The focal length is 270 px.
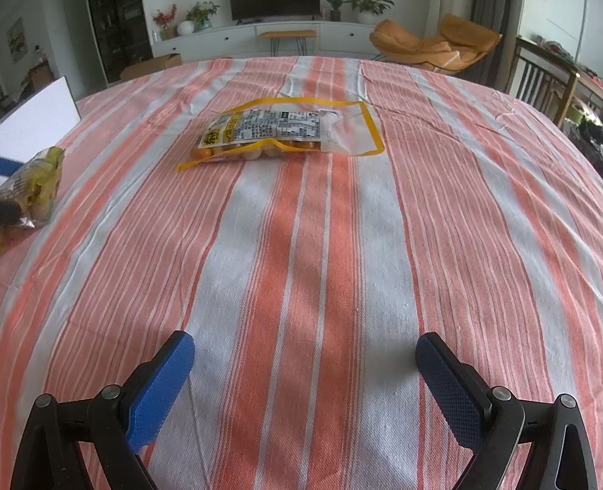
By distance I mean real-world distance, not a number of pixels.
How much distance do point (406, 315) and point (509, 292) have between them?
72 millimetres

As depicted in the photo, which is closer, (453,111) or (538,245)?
(538,245)

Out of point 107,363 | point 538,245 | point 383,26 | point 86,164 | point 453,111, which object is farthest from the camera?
point 383,26

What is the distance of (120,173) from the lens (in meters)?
0.21

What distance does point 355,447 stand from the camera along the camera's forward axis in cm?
8.7

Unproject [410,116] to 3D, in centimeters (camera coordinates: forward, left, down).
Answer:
(25.8, -11.7, -13.9)

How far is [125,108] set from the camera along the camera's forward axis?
1.075 feet

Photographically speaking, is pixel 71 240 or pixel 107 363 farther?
pixel 71 240

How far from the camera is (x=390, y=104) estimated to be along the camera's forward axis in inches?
10.84

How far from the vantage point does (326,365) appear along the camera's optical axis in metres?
0.11

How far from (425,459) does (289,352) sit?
0.08 meters

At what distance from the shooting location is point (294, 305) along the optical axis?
0.421ft

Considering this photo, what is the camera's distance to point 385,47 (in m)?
1.37

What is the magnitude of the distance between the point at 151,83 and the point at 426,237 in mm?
525

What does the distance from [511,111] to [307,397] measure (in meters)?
0.52

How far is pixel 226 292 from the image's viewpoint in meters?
0.13

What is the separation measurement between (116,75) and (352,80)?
3551 mm

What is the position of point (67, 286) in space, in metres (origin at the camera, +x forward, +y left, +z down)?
(0.134, 0.157, 0.026)

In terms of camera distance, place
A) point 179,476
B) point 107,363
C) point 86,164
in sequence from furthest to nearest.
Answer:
point 86,164
point 107,363
point 179,476

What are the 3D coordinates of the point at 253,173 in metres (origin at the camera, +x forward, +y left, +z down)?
(0.192, 0.035, -0.051)

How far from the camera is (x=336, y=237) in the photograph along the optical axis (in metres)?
0.15

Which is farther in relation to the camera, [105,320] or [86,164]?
[86,164]

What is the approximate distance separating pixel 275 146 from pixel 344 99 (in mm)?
150
